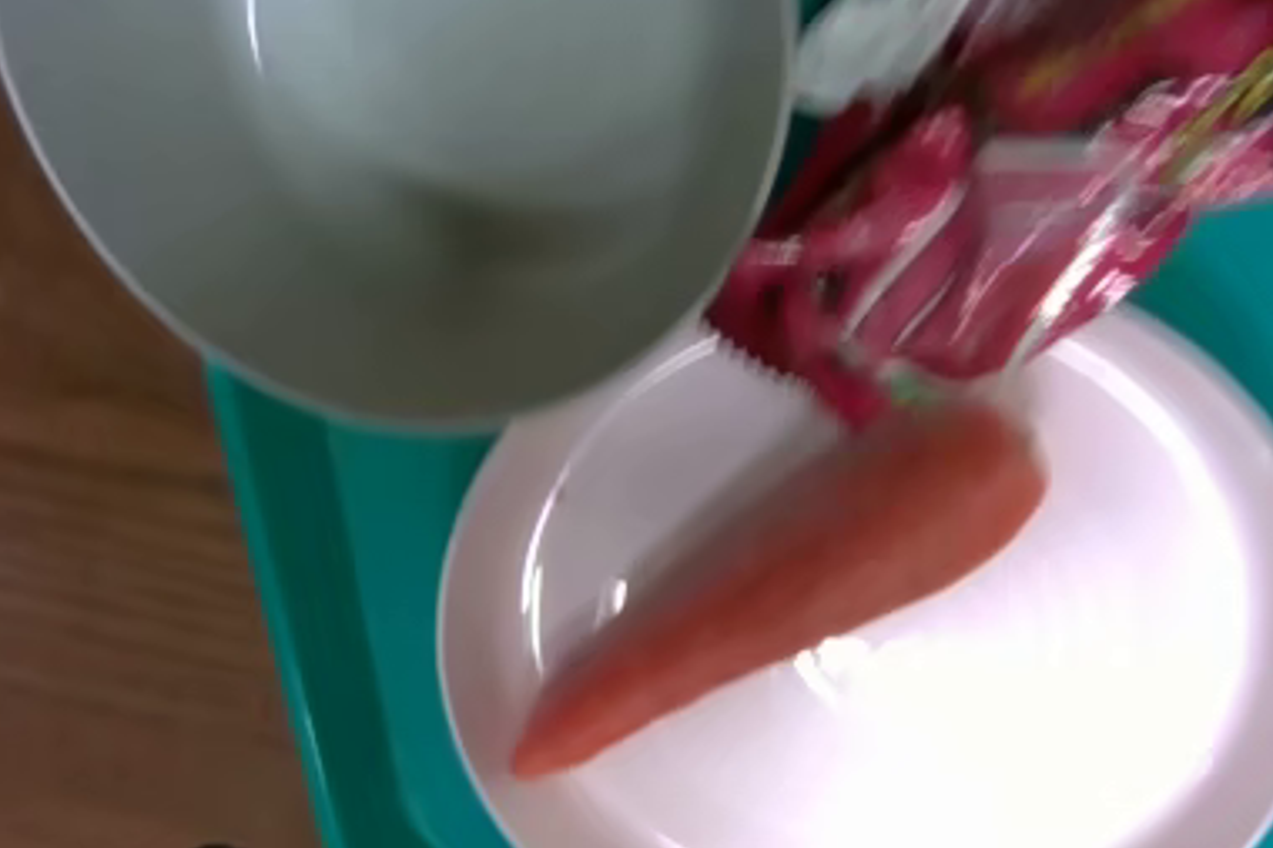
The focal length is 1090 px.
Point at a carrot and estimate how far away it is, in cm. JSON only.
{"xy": [899, 514], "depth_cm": 20.3}
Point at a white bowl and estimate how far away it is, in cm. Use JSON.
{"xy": [407, 129], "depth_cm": 20.2}
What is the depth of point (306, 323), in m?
0.19
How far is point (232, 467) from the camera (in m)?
0.22
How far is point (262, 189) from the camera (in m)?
0.20
